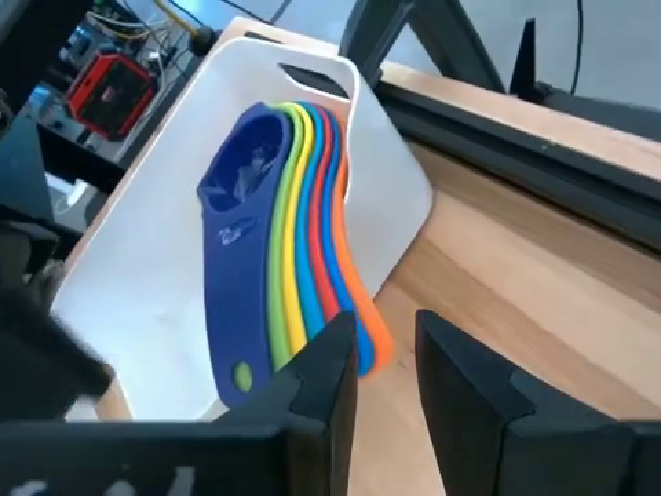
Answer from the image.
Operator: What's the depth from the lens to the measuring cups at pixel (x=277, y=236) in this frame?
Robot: roughly 16.1 cm
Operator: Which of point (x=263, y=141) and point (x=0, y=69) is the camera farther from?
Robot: point (x=0, y=69)
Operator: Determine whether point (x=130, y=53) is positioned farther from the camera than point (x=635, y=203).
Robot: yes
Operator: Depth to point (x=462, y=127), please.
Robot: roughly 20.6 cm
